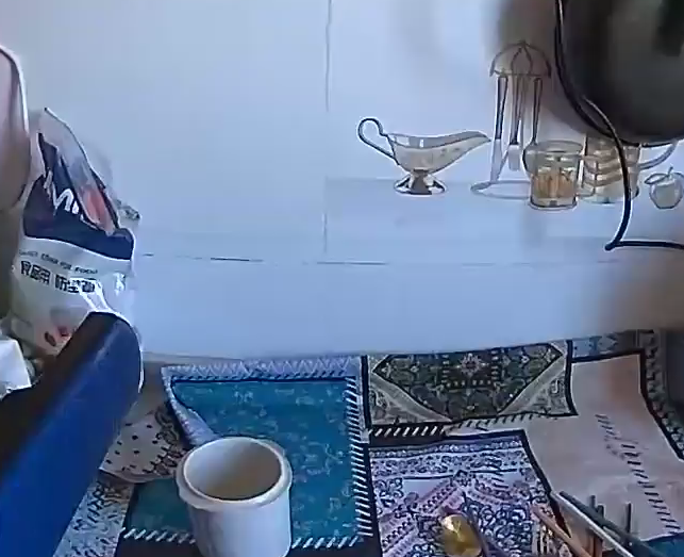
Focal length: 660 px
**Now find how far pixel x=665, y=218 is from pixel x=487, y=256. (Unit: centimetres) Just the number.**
21.5

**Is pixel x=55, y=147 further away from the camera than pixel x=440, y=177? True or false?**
False

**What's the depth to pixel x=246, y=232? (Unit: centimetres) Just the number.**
70.2

